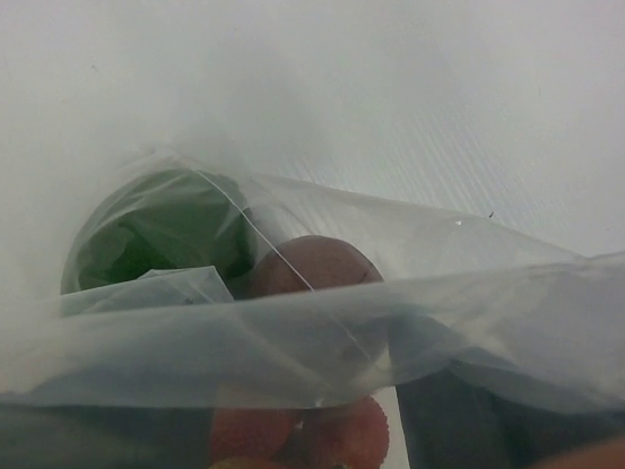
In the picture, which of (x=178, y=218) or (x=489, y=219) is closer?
(x=178, y=218)

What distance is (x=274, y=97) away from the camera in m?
0.222

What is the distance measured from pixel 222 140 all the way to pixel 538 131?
0.177 m

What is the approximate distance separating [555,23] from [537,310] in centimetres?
16.5

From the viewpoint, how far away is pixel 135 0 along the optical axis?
0.210 metres

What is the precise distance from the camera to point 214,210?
20.5 cm

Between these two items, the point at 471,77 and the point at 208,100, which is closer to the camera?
the point at 208,100

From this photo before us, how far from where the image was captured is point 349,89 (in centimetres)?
23.0

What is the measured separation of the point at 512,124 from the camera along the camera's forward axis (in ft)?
0.820

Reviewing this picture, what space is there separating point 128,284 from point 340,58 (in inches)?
5.99

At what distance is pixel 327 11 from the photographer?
0.230m

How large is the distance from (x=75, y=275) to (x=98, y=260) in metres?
0.013

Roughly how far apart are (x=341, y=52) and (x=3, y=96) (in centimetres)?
16.1

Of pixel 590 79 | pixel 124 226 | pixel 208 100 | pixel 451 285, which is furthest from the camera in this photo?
pixel 590 79

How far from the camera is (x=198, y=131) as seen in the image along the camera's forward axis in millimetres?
213

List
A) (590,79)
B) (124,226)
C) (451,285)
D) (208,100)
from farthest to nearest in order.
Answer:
(590,79)
(451,285)
(208,100)
(124,226)

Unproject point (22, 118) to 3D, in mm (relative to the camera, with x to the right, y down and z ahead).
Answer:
(-132, -53, 197)

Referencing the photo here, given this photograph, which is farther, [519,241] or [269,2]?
[519,241]

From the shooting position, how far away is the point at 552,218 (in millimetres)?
253

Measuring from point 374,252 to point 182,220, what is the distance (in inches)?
3.79

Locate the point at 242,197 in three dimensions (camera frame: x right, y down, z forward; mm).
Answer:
(-34, -18, 213)

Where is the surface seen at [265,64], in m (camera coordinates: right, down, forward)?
(-0.024, -0.084, 0.222)

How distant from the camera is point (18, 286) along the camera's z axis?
19.4 cm
